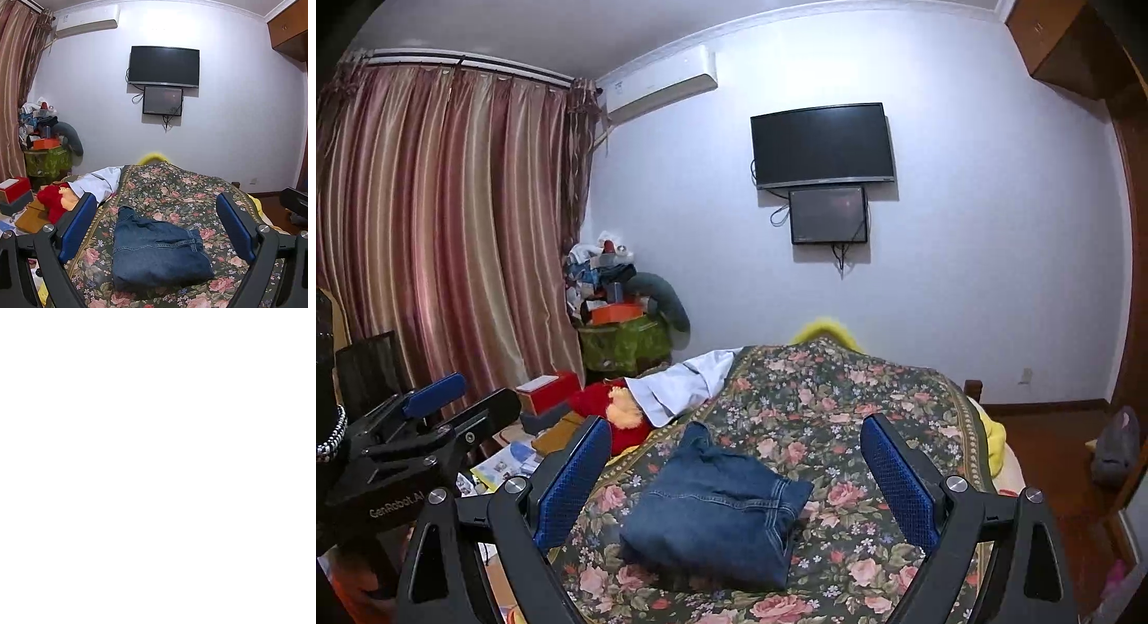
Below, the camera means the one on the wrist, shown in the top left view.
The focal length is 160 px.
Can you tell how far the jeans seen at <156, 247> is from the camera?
0.40 m
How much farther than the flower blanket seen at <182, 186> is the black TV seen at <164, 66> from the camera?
0.58 m
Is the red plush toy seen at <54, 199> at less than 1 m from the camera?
yes
